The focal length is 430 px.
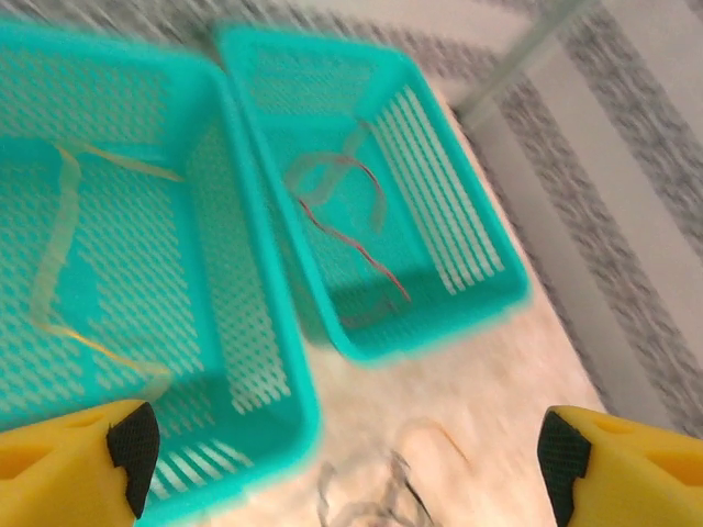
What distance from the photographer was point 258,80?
46.4cm

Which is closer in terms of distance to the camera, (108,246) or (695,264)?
(108,246)

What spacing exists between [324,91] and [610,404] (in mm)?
632

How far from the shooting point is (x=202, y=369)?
0.369 meters

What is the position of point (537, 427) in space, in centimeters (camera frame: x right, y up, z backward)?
(23.9, -19.8, -52.9)

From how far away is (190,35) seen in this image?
0.466m

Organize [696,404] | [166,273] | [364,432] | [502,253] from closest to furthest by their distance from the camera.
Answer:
1. [166,273]
2. [364,432]
3. [502,253]
4. [696,404]

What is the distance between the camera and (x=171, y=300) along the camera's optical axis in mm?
381

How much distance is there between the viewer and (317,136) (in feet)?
1.810

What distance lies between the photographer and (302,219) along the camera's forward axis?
487 millimetres

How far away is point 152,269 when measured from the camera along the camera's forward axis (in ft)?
1.262

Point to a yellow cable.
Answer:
[49, 253]

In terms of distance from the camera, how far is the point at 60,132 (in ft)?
1.236

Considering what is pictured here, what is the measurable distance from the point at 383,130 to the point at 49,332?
17.45 inches

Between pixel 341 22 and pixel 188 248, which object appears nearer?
pixel 188 248

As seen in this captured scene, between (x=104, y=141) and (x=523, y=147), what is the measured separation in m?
0.625

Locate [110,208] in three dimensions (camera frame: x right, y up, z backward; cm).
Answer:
(-21.2, 5.4, -38.9)

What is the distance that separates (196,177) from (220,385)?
195 mm
